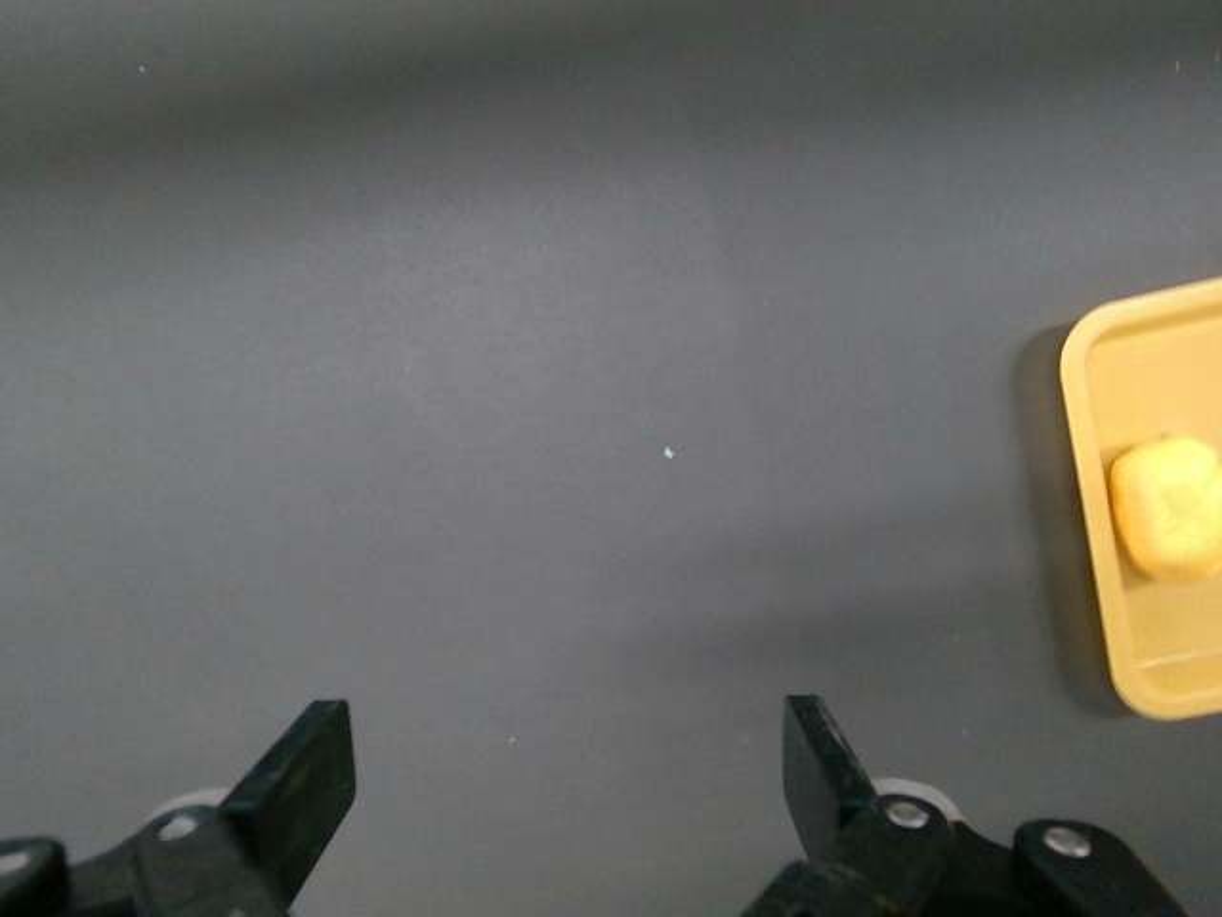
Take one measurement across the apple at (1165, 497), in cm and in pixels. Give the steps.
Real size ~ 8.4 cm
Opposite edges: (1165, 438), (1165, 579)
Size in the image = 579 - 438 = 141 px
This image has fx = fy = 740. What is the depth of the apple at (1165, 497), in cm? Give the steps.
Distance from the camera = focal length * real size / size in the image = 740 * 8.4 / 141 = 44.1 cm
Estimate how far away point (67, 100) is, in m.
0.49
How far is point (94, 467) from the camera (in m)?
0.51
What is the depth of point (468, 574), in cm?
50.1
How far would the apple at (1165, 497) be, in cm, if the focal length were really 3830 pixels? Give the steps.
Distance from the camera = focal length * real size / size in the image = 3830 * 8.4 / 141 = 228.2 cm
